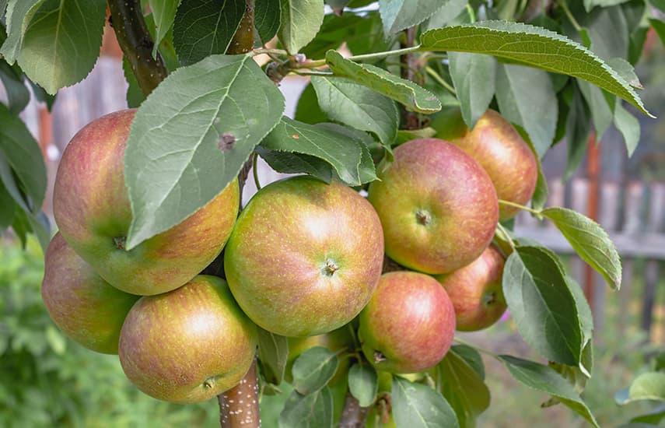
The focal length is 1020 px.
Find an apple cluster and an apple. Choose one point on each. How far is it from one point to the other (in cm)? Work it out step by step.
Apple cluster: at (283, 261), depth ~ 46.7 cm
Apple: at (110, 215), depth ~ 44.1 cm
Difference in the image plane ~ 7.6 cm
Depth difference = 46.7 - 44.1 = 2.6 cm
Distance = sqrt(difference in the image plane**2 + depth difference**2) = sqrt(7.6**2 + 2.6**2) = 8.0 cm
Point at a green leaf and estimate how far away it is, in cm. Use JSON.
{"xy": [526, 52], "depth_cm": 46.3}
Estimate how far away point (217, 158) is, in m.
0.406
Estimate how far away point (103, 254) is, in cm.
45.2
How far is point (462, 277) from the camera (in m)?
0.589
